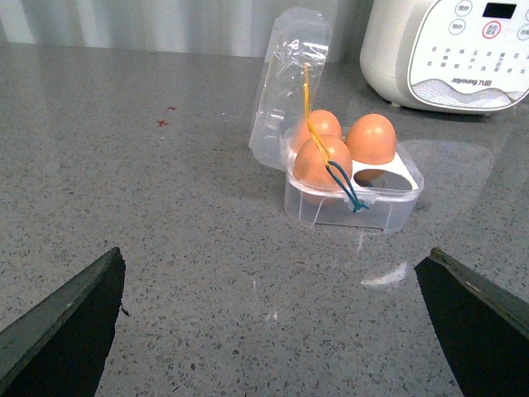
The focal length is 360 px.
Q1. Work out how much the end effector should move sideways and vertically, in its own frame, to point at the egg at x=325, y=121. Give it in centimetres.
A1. 6.1 centimetres to the right; 3.1 centimetres down

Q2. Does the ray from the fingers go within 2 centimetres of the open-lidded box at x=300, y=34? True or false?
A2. False

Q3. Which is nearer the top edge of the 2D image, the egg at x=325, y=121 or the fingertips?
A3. The egg at x=325, y=121

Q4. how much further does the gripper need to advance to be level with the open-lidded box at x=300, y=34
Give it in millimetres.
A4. 175 millimetres

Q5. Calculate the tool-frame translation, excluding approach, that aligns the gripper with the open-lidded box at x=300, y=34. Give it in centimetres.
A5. 3.2 centimetres to the right; 3.7 centimetres up

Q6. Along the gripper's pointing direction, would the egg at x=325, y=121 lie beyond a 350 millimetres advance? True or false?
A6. False

